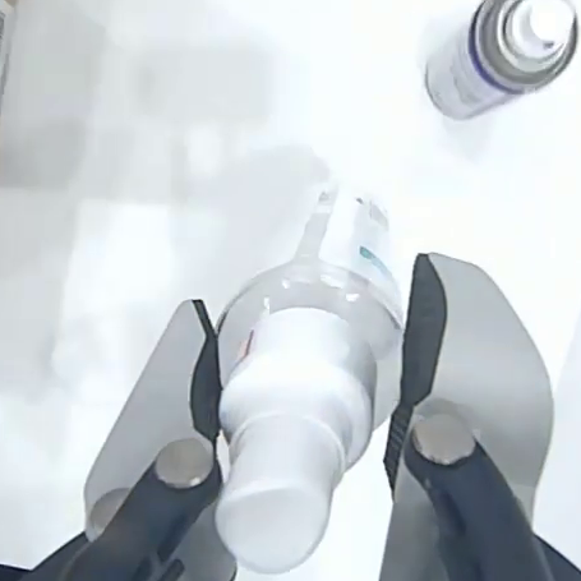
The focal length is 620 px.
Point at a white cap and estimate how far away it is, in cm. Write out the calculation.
Position in the image: (285, 459)
Edge pixels: (254, 569), (300, 415)
Size in pixels = √((300 - 254)² + (569 - 415)²) = 161 px
Real size ≈ 2.2 cm
Distance from the camera = focal length · real size / size in pixels = 620 · 2.2 / 161 = 8.5 cm
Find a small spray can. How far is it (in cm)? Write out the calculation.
Position in the image: (519, 41)
Edge pixels: (470, 20), (539, 89)
Size in pixels = √((539 - 470)² + (89 - 20)²) = 98 px
Real size ≈ 4.1 cm
Distance from the camera = focal length · real size / size in pixels = 620 · 4.1 / 98 = 25.9 cm
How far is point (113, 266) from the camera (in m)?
0.350
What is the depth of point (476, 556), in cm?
7.3
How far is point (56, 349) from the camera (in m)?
0.354
